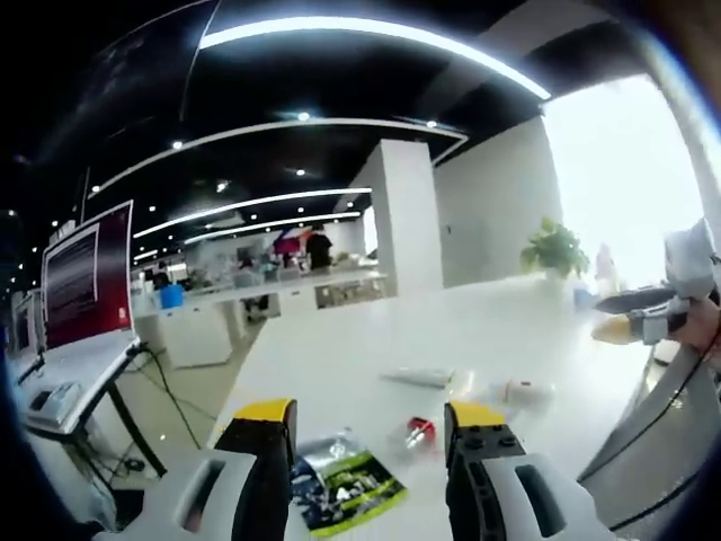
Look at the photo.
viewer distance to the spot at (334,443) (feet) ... 1
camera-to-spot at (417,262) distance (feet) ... 10
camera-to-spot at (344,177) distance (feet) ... 14
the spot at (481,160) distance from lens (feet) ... 8
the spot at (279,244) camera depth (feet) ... 16
